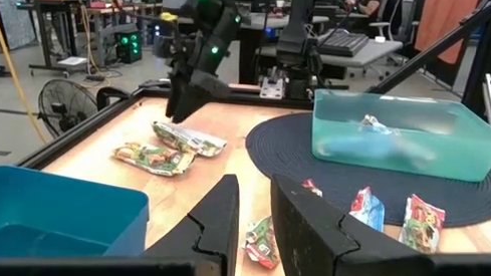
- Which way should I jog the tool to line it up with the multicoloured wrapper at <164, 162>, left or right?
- I'm going with left.
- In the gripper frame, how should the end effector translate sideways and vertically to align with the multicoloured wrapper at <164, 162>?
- You'd move 9.4 centimetres left and 15.1 centimetres down.
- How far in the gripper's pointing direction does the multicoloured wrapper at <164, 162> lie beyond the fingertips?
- Close to 32.4 centimetres.
